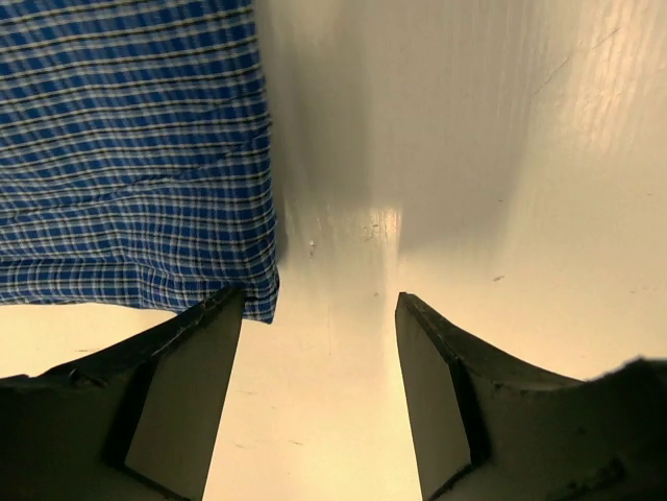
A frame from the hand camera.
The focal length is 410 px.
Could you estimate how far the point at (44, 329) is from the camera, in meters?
Its depth is about 0.221 m.
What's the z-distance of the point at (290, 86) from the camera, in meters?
About 0.134 m from the camera.
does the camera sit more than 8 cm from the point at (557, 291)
Yep
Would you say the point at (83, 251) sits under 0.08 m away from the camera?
Nope
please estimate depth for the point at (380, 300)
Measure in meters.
About 0.179 m from the camera.
